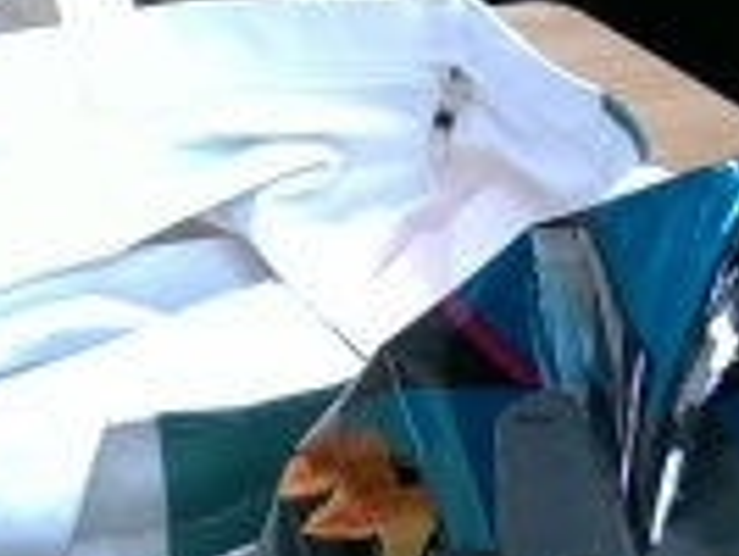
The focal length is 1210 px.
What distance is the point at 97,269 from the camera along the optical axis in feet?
1.37

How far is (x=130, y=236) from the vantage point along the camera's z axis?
422 mm

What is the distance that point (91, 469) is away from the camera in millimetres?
219

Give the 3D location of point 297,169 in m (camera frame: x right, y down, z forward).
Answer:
(-0.024, -0.037, 0.439)

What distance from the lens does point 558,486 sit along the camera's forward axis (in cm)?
9.1

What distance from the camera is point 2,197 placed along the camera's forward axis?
0.42 meters

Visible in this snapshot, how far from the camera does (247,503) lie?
24.5cm

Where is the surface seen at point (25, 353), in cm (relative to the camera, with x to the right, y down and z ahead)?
(-10.8, 2.5, 39.4)

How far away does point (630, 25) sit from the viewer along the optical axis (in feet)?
5.47

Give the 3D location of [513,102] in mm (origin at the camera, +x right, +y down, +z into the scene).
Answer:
(49, -57, 407)

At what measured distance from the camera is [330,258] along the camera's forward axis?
0.43 m

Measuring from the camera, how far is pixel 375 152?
0.44 meters
